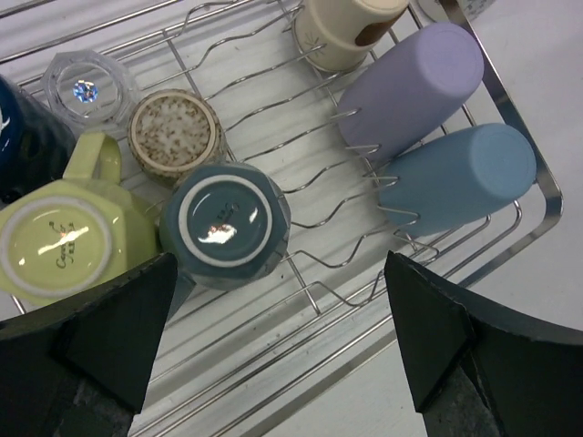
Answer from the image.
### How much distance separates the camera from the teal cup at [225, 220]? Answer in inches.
7.1 inches.

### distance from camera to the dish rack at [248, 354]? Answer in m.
0.310 meters.

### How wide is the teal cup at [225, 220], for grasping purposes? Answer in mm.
67 millimeters.

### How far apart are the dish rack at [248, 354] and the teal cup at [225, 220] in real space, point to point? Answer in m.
0.175 meters.

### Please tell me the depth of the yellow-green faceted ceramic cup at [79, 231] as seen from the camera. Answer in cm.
17.0 centimeters.

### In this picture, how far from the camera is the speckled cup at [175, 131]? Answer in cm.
25.1 centimeters.

